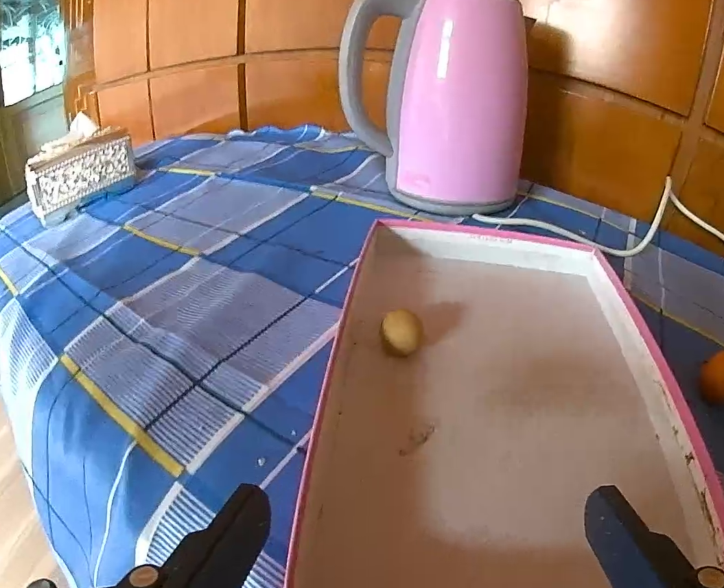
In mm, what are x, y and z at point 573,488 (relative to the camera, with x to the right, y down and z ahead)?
(97, 89, 163)

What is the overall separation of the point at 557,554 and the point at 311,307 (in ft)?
0.696

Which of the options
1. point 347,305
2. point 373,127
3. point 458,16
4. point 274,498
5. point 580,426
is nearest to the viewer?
point 274,498

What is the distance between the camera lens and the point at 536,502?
0.520 feet

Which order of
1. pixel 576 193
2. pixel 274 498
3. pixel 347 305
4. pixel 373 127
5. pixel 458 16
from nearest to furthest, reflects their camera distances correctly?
pixel 274 498
pixel 347 305
pixel 458 16
pixel 373 127
pixel 576 193

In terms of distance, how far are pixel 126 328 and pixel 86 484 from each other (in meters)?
0.118

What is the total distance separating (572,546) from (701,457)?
81 millimetres

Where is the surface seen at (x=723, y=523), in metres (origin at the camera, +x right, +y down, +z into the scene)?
(0.154, 0.093, 0.110)

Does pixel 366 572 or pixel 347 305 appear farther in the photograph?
pixel 347 305

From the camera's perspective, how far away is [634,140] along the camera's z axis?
42.5 cm

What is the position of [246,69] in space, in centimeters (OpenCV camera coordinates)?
(-23.5, -44.0, 71.8)

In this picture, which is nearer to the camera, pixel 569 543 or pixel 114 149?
pixel 569 543

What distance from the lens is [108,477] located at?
0.182m

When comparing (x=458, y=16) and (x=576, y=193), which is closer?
(x=458, y=16)

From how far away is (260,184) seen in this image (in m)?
0.503

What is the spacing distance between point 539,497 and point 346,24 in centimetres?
39.7

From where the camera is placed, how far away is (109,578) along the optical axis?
15.6 centimetres

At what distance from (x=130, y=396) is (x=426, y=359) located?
0.586ft

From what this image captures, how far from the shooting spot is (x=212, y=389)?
0.729 feet

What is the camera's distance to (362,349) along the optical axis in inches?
9.61

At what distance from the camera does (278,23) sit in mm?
632

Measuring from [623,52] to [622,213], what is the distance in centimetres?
21.9

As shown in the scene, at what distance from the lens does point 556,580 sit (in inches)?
4.99
